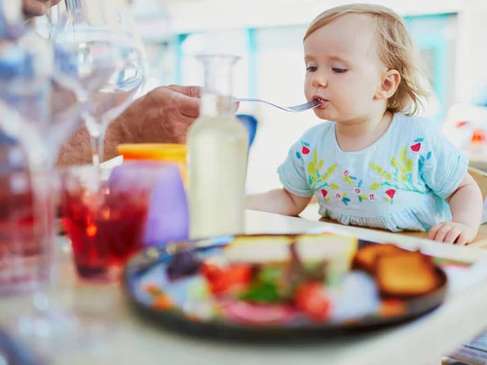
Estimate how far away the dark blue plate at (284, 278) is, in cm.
38.7
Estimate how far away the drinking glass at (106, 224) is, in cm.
51.4
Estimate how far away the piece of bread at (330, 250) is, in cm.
52.5
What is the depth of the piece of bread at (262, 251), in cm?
52.4
